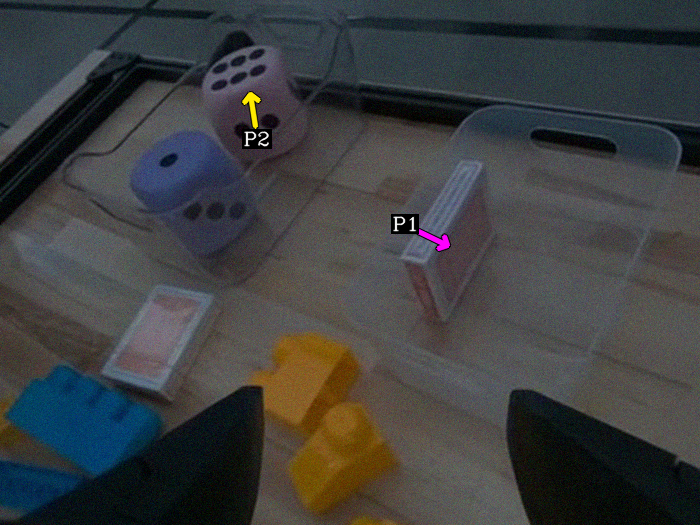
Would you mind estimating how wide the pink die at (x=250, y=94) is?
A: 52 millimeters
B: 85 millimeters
B: 85 millimeters

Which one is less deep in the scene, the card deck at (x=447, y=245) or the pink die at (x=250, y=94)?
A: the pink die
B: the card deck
B: the card deck

